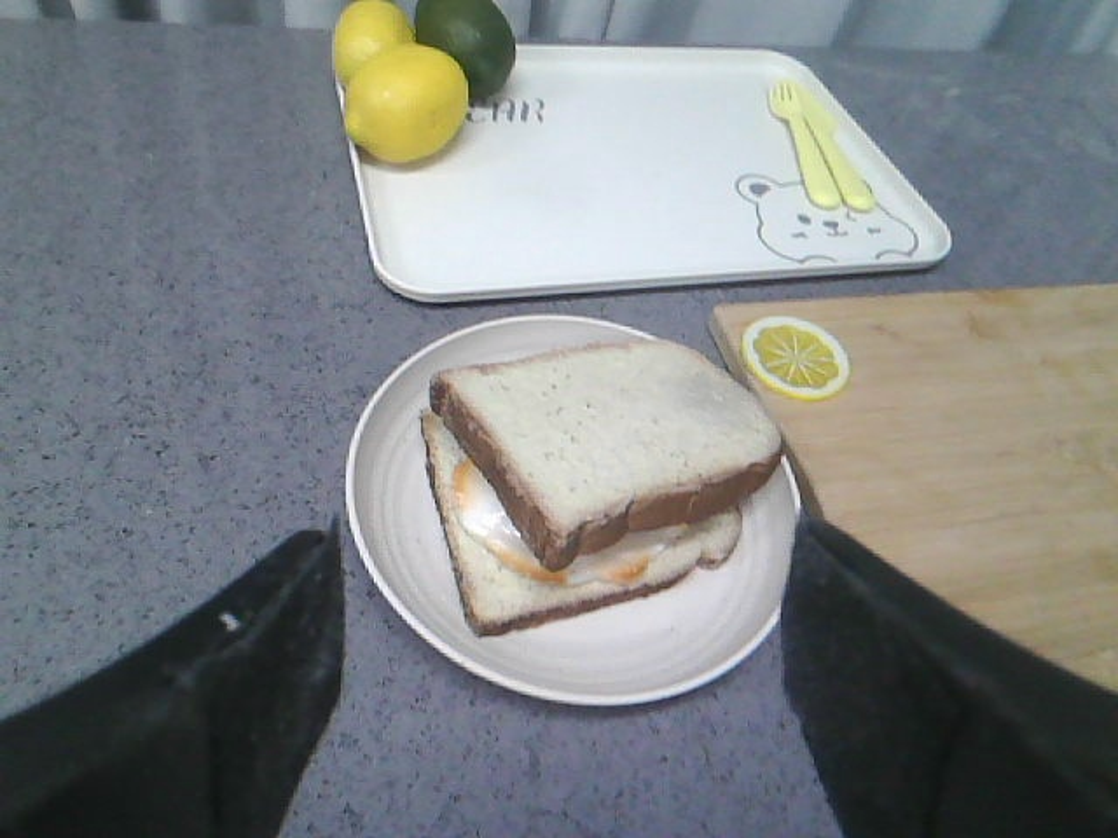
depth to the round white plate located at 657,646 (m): 0.350
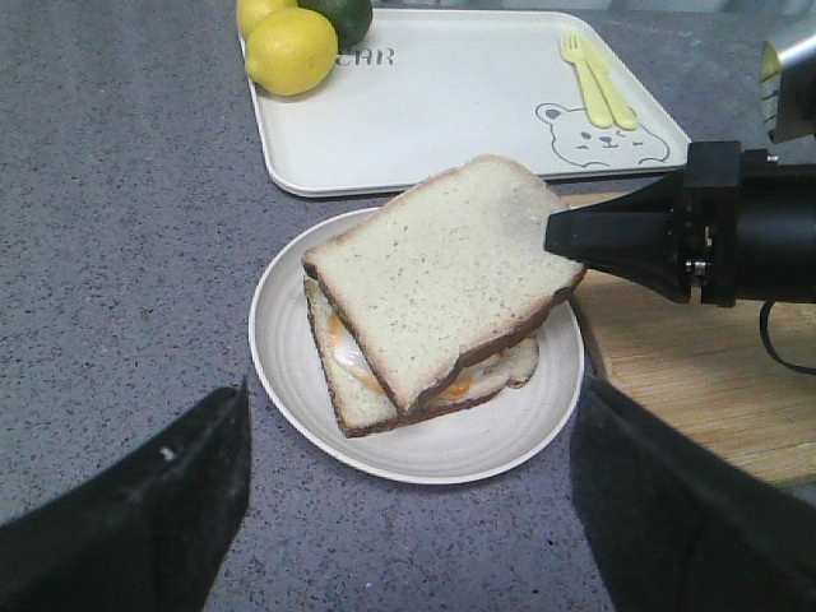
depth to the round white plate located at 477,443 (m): 0.348
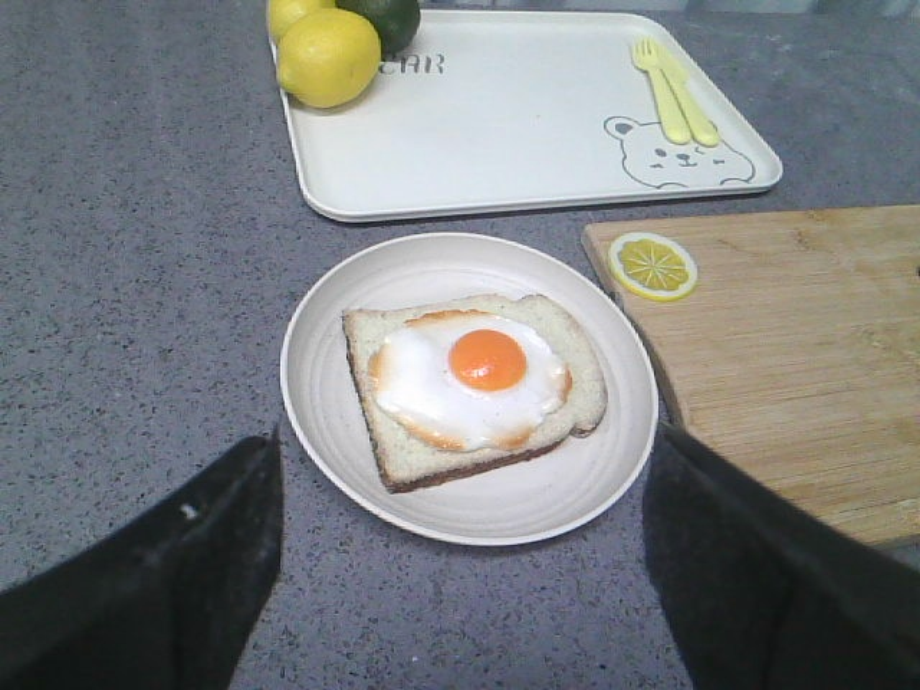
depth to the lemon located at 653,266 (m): 0.462
